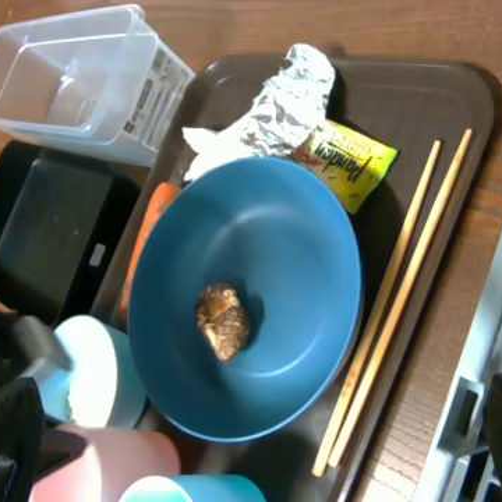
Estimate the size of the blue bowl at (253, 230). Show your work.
Real size ~ 19.8 cm
Edges: (244, 159), (244, 439)
Apparent size = 439 - 159 = 280 px
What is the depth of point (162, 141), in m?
0.46
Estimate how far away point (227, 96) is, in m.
0.45
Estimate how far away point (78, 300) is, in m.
0.45
